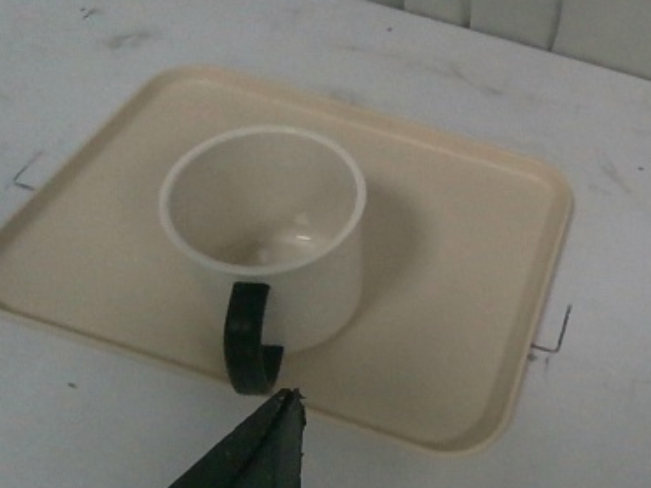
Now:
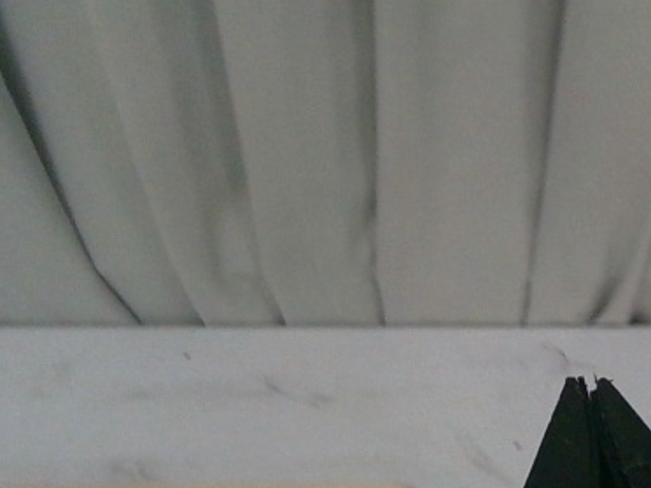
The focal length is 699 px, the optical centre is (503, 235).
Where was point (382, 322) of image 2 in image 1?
[549, 47]
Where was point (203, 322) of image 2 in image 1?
[404, 7]
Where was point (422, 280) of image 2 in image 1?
[599, 17]
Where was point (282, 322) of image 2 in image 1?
[467, 25]
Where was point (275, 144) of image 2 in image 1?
out of view
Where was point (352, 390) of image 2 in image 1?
[518, 92]
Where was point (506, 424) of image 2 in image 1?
[635, 151]
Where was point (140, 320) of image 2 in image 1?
out of view
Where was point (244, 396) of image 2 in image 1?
[432, 71]
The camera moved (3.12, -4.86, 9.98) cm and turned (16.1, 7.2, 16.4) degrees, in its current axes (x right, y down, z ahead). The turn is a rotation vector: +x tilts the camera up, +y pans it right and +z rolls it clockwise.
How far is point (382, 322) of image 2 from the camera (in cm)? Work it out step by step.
Match in image 1: (549, 47)
Lens distortion: small
With the camera's turn undone = (549, 47) rotated by (-16.1, -7.2, -16.4) degrees = (436, 252)
Parallax in y = 252 − 322 = -70 px
Pixels from centre = 252 − 235 = 17 px
Depth = (focal length × move down − pixels from centre × move ahead) ÷ parallax = (699 × (-4.86) − 17 × 9.98) ÷ (-70) = (-3397.14 − 169.66) ÷ (-70) = -3566.8 ÷ (-70) = 51.0 cm
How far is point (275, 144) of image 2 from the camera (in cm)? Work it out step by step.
Match in image 1: out of view, so can't triangulate
Estimated depth ≈ 38.8 cm
